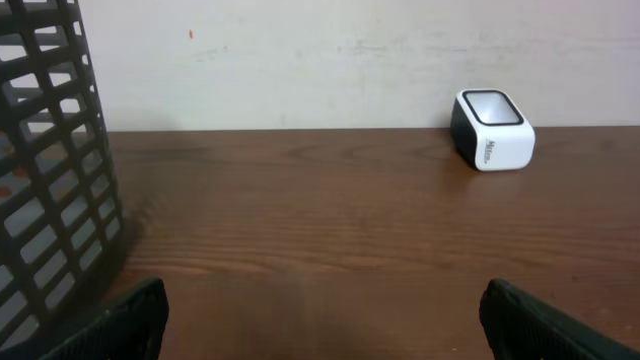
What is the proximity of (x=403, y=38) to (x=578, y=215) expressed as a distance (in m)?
0.36

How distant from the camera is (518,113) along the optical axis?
1.581 ft

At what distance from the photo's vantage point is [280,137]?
593 mm

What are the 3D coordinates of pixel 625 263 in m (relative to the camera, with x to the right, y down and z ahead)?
(0.308, 0.084, 0.326)

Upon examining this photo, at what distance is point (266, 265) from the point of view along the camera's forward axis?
0.34 metres

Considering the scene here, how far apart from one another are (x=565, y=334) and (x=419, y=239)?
0.31 metres

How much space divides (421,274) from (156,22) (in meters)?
0.55

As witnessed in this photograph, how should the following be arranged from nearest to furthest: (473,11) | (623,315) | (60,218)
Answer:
1. (60,218)
2. (623,315)
3. (473,11)

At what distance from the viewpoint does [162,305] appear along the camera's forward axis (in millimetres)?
95

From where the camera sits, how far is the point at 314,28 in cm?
53.6

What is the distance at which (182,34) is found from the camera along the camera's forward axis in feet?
1.78

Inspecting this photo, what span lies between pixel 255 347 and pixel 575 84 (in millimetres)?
674

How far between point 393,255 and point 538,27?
47.3 centimetres

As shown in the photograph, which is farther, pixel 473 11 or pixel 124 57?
pixel 124 57

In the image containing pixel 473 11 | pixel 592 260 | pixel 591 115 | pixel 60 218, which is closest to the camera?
pixel 60 218

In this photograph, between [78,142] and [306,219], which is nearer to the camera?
[78,142]

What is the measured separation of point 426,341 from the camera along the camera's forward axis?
26.3 cm

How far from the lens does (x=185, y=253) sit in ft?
1.16

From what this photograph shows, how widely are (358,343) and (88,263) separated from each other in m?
0.24

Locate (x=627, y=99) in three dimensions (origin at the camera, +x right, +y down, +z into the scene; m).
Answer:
(0.565, -0.147, 0.594)

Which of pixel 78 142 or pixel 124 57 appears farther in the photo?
pixel 124 57

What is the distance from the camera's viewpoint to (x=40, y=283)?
0.780ft

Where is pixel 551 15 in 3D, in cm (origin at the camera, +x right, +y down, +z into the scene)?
(37.4, -26.6, 52.4)
